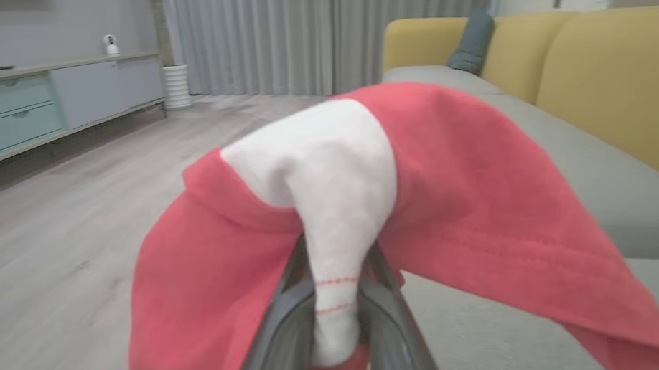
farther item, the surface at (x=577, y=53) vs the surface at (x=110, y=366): The surface at (x=577, y=53)
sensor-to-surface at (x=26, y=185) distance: 168 cm
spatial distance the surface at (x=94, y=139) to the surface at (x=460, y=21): 265 cm
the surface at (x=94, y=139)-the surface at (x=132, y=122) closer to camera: The surface at (x=94, y=139)
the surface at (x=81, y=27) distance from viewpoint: 248 cm
